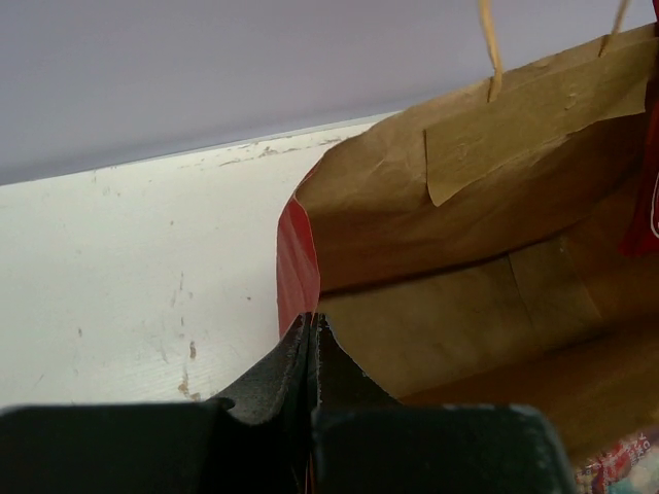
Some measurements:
Is point column 167, row 120 further away from the camera than point column 507, row 233? Reply YES or NO.
YES
Estimate the distance that separates point column 462, row 250 and point column 507, row 233. Report lengths in mm.
39
From where this photo was taken, how far away is point column 304, row 395, in mm?
81
Guess how far point column 223, row 136 is from the lens. Report lengths in mm.
436
Report the depth value at point column 285, row 134. Report lengths in mm.
440
